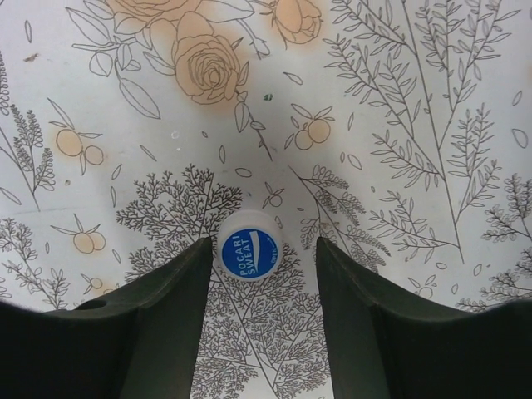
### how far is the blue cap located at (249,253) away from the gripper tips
0.9 cm

